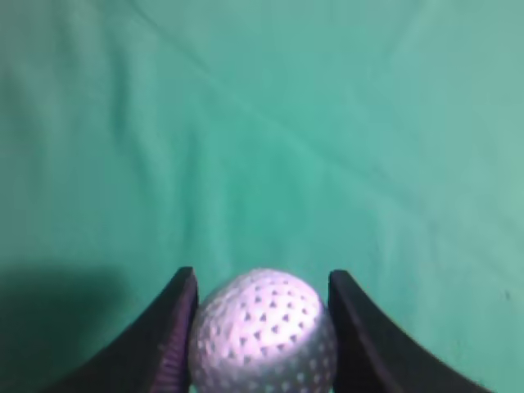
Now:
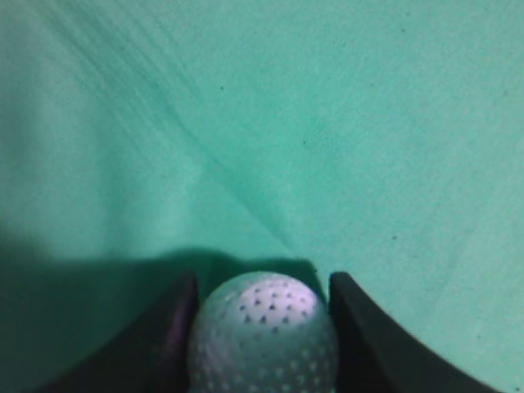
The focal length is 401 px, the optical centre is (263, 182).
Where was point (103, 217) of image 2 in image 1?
[103, 64]
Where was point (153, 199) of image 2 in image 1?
[129, 50]
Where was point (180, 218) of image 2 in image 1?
[145, 58]
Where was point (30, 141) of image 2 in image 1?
[58, 30]
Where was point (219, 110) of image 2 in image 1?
out of view
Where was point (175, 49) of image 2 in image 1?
out of view
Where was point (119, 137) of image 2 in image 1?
[106, 20]
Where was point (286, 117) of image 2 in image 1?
out of view
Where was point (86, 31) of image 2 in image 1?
out of view
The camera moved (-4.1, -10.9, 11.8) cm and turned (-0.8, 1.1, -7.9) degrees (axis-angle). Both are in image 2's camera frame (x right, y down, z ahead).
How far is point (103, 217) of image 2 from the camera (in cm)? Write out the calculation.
Match in image 1: (103, 64)
Lens distortion: small
Without the rotation = (103, 64) rotated by (0.8, -1.1, 7.9) degrees = (112, 35)
Shift in y = 35 - 217 = -182 px
Pixels from centre = 35 - 182 = -147 px
Depth = (focal length · move down - pixels from centre · move ahead) / shift = (401 · (-10.9) - (-147) · 11.8) / (-182) = (-4370.9 - (-1734.6)) / (-182) = -2636.3 / (-182) = 14.5 cm
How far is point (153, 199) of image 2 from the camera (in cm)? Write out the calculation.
Match in image 1: (129, 50)
Lens distortion: small
Without the rotation = (129, 50) rotated by (0.8, -1.1, 7.9) degrees = (140, 25)
Shift in y = 25 - 199 = -174 px
Pixels from centre = 25 - 182 = -157 px
Depth = (focal length · move down - pixels from centre · move ahead) / shift = (401 · (-10.9) - (-157) · 11.8) / (-174) = (-4370.9 - (-1852.6)) / (-174) = -2518.3 / (-174) = 14.5 cm
